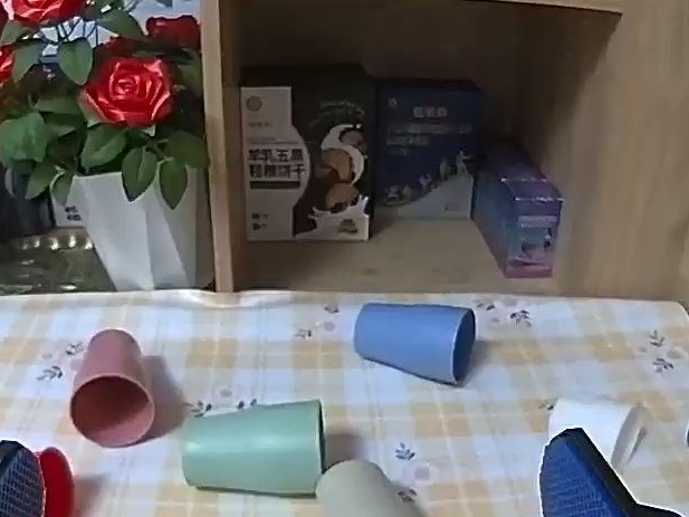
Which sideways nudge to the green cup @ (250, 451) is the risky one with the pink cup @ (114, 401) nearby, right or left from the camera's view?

left

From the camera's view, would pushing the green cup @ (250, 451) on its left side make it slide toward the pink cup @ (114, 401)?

no

